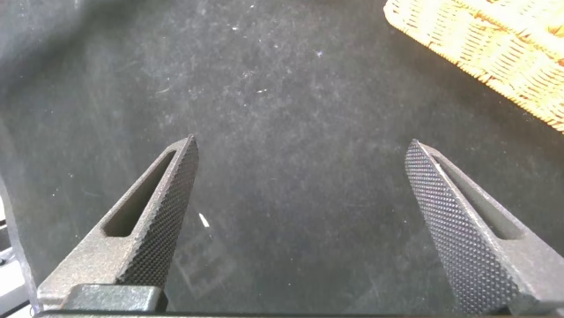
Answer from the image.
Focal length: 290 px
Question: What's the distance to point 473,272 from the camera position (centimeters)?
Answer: 8.1 cm

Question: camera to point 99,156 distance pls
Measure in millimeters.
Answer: 333 mm

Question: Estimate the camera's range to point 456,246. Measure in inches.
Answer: 3.5 in

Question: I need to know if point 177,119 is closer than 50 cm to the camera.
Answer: yes

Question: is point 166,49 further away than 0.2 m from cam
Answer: yes

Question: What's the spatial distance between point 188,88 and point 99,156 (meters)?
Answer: 0.131 m

